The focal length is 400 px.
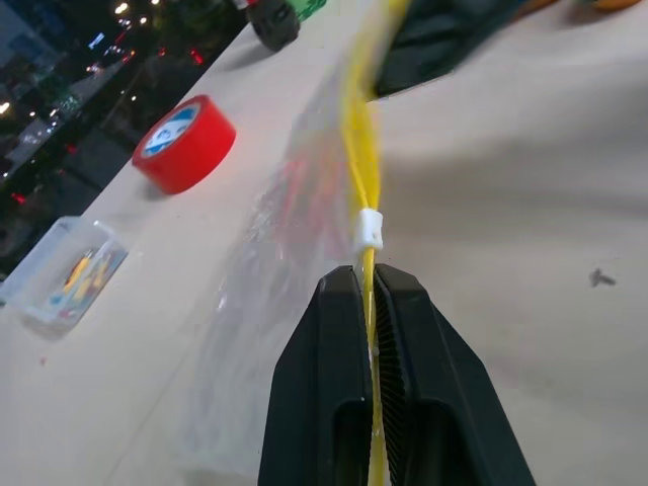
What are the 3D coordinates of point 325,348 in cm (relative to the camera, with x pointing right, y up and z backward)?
(0.0, -1.7, -6.5)

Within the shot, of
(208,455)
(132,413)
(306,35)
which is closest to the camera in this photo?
(208,455)

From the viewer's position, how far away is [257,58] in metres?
0.535

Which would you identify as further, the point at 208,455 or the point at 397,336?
the point at 208,455

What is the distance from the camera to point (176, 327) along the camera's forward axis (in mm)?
266

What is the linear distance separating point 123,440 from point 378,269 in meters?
0.214

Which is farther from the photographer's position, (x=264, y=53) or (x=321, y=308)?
(x=264, y=53)

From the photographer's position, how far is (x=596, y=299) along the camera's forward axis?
5.70 inches

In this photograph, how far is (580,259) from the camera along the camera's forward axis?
0.513ft

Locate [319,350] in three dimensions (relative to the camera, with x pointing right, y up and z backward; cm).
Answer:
(-0.1, -1.7, -6.5)

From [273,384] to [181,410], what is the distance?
181 mm

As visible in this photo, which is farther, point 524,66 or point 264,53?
point 264,53

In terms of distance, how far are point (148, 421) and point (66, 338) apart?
0.172 metres

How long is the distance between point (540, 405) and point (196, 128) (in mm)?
361

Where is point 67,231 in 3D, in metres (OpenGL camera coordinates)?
(-0.276, 0.017, -0.424)

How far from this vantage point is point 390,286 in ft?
0.261

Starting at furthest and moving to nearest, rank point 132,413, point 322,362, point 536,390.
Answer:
point 132,413 → point 536,390 → point 322,362

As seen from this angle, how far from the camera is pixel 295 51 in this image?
47.5 cm

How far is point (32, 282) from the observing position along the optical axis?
41.1cm

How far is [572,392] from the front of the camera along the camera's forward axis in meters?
0.131

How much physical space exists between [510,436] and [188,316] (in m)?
0.241

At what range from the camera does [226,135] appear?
409 mm

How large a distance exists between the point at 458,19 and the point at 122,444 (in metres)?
0.262
